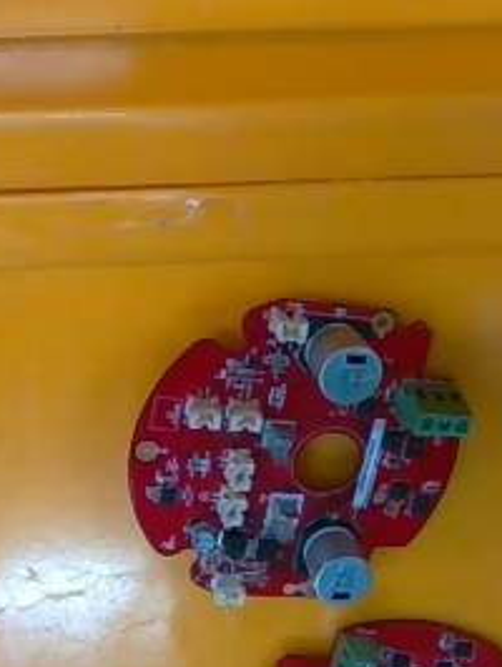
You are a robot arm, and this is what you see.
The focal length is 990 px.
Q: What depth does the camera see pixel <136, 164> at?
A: Approximately 181 millimeters
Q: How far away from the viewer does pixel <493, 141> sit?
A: Approximately 182 millimeters
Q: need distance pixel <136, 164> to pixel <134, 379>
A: Approximately 98 millimeters
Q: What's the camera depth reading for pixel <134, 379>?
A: Approximately 268 millimeters
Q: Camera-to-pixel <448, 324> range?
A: Approximately 267 millimeters
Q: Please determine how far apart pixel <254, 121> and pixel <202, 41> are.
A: Approximately 59 millimeters
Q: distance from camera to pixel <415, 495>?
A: Approximately 284 millimeters
